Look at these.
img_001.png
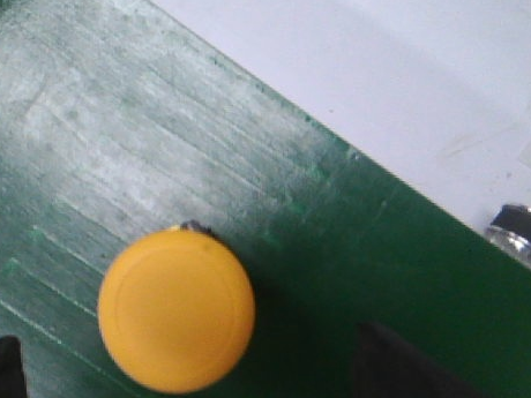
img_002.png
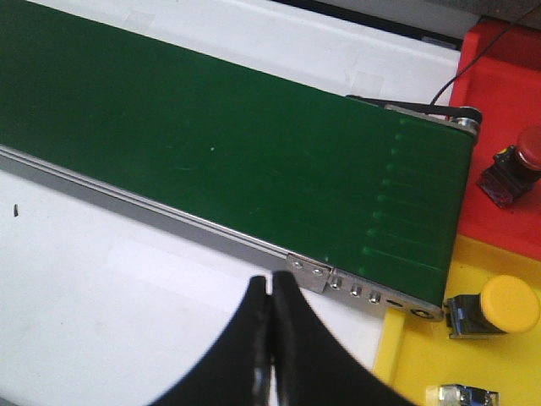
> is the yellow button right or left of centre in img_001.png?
Left
